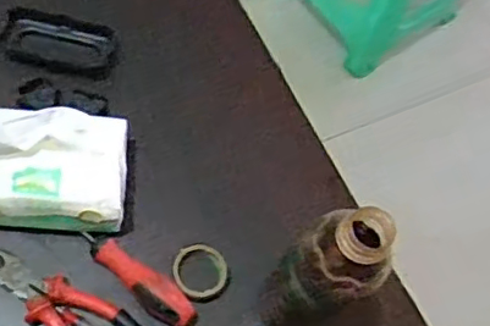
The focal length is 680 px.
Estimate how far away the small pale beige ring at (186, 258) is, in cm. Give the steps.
Endpoints: (200, 243), (200, 302)
Actual span ≈ 5.1 cm
Span in pixels = 302 - 243 = 59 px
Distance = focal length · actual span / span in pixels = 680 · 5.1 / 59 = 58.8 cm
